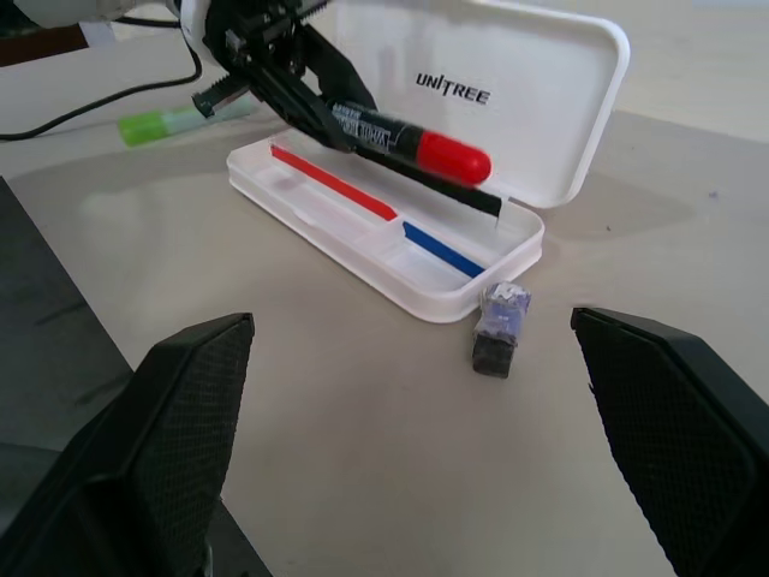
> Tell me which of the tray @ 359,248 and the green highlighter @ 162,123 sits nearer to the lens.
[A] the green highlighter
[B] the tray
B
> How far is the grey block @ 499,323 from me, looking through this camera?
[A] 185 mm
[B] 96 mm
A
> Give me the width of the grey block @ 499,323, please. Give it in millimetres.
16 mm
